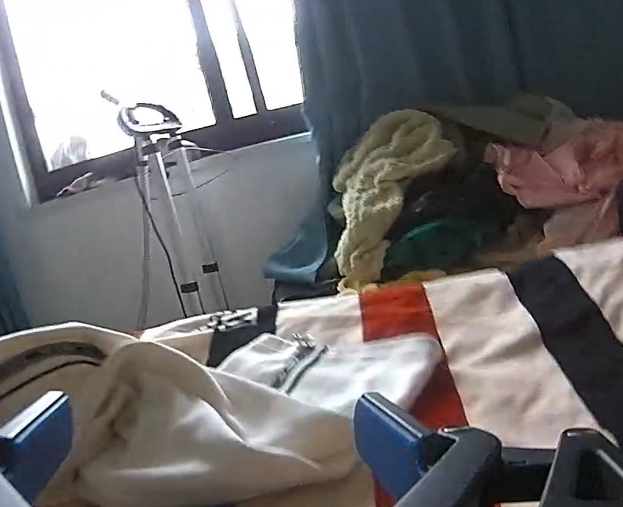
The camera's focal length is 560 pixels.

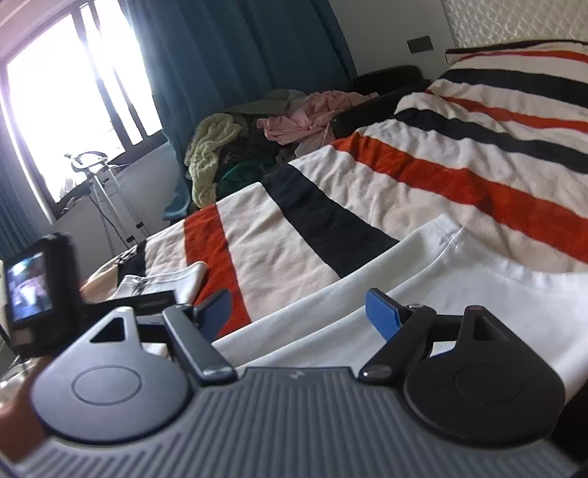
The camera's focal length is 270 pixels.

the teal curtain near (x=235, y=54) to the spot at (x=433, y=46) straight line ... 121 cm
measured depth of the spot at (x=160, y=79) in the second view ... 130 cm
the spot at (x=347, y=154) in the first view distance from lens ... 175 cm
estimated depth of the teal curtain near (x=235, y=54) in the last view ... 147 cm
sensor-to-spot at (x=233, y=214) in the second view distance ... 58 cm
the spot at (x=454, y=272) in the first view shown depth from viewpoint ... 140 cm
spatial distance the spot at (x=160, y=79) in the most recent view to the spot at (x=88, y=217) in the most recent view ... 100 cm
